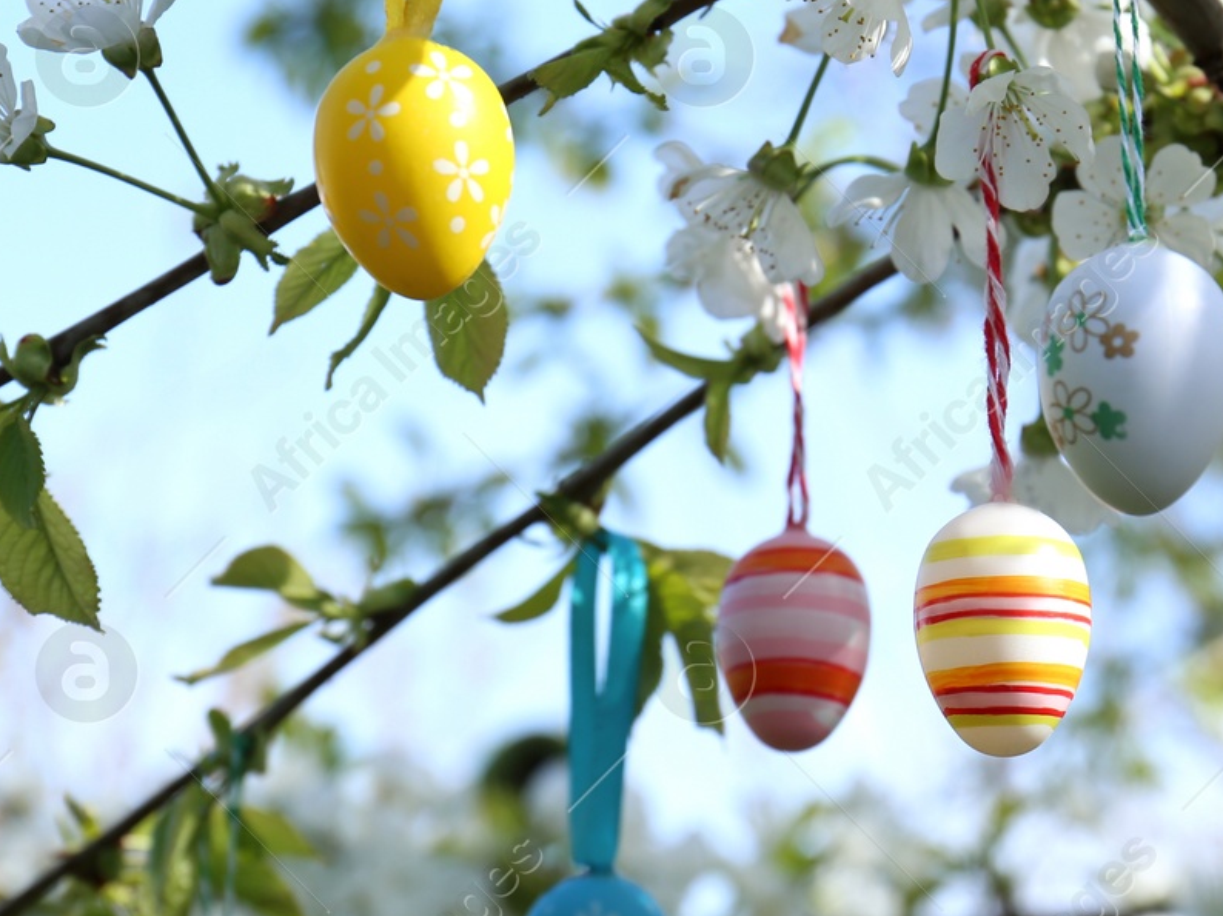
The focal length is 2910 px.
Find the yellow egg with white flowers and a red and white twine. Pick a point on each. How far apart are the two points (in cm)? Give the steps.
Yellow egg with white flowers: pixel (415, 163), depth ≈ 42.7 cm
Red and white twine: pixel (995, 304), depth ≈ 46.3 cm
Offset across the image ≈ 8.7 cm
Depth offset = 46.3 - 42.7 = 3.6 cm
Straight-line distance = √(offset across the image² + depth offset²) = √(8.7² + 3.6²) = 9.4 cm
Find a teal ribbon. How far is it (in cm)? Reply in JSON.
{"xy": [601, 695], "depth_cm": 55.6}
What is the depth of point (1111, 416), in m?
0.438
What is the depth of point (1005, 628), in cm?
45.4
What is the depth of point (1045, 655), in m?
0.456
